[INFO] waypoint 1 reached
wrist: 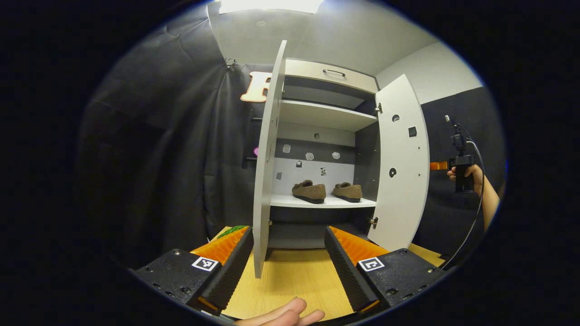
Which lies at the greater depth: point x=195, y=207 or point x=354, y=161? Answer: Point x=354, y=161
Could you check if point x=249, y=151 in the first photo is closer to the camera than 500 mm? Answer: Nope
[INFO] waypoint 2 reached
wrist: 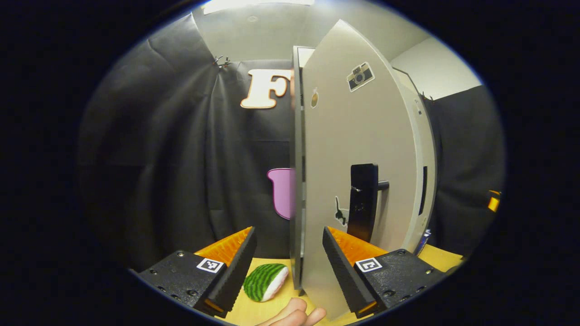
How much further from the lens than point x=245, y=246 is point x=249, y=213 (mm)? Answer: Roughly 554 mm
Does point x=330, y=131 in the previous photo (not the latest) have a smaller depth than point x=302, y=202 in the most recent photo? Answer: Nope
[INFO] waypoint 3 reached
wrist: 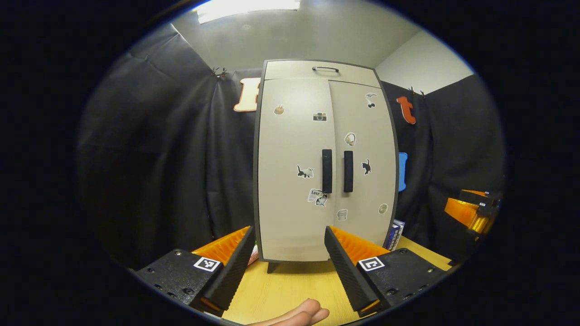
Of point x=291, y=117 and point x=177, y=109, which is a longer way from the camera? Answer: Point x=177, y=109
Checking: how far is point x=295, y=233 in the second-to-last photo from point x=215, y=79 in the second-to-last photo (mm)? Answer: Roughly 915 mm
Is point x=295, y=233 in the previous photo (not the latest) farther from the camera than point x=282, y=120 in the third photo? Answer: Nope
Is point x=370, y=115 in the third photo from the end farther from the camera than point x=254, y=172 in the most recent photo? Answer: Yep
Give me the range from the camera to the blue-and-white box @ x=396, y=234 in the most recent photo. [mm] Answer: Roughly 410 mm
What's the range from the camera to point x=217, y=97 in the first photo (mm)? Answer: Roughly 766 mm
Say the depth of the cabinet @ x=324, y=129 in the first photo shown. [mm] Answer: Roughly 785 mm
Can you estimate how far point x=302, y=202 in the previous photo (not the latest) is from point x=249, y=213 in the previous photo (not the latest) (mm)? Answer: Roughly 447 mm
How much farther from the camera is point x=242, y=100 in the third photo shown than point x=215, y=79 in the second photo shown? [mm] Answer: 189 mm
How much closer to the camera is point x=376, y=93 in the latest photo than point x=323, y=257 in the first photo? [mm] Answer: 95 mm
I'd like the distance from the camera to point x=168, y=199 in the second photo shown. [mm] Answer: Roughly 346 mm
